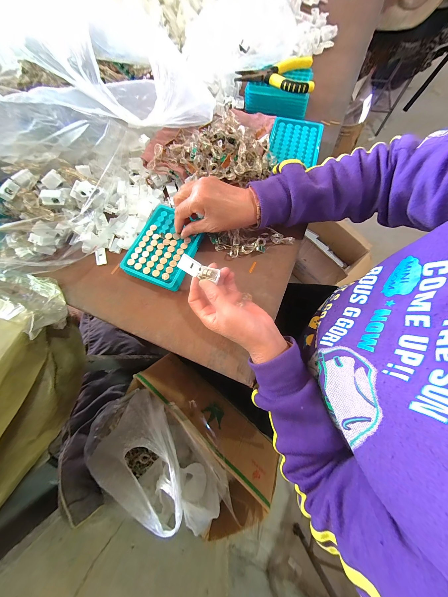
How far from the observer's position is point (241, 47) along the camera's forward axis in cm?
42.7

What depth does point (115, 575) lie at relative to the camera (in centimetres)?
39.4

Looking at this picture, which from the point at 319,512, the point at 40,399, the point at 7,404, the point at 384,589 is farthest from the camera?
the point at 40,399

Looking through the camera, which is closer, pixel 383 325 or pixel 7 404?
pixel 383 325

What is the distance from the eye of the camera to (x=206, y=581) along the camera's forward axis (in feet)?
1.43

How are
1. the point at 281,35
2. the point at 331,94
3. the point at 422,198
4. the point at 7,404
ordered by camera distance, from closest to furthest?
1. the point at 422,198
2. the point at 7,404
3. the point at 331,94
4. the point at 281,35

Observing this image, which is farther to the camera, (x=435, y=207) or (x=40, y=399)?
(x=40, y=399)

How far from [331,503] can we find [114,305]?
14.26 inches

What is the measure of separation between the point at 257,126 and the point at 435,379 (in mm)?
514

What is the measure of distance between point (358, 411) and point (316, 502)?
11.7 cm

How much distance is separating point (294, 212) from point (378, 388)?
0.749ft

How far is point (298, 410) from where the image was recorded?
0.22 metres

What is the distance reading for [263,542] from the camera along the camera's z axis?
755mm

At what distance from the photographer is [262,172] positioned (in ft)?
1.05

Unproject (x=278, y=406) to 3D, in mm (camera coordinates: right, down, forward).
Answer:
(65, 130, 226)

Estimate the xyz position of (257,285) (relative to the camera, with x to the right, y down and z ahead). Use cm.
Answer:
(5.3, -2.1, 30.2)

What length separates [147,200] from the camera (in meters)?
0.34

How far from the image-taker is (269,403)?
0.772 feet

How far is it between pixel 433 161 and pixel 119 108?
38.3cm

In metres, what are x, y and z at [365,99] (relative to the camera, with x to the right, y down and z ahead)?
(0.791, -1.113, 1.051)

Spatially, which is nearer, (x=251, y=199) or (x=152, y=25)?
(x=251, y=199)

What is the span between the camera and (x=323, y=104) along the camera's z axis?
1.396ft

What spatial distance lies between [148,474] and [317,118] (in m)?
0.88
